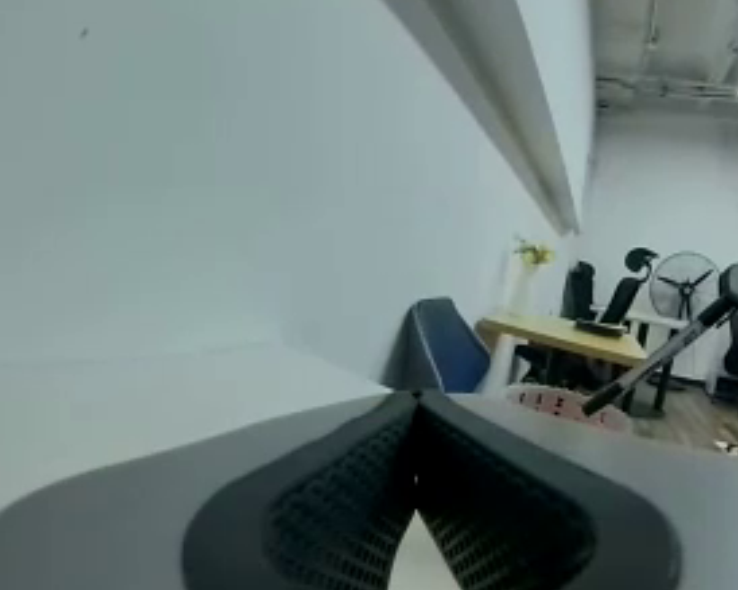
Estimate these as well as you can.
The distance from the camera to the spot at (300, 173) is 54.6 cm.
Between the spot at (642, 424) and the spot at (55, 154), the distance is 347.8 cm.
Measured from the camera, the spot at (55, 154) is 28.6 cm away.
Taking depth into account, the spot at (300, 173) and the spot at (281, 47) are 17.4 cm apart.
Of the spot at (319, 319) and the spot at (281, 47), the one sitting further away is the spot at (319, 319).
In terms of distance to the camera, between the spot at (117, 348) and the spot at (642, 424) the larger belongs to the spot at (642, 424).
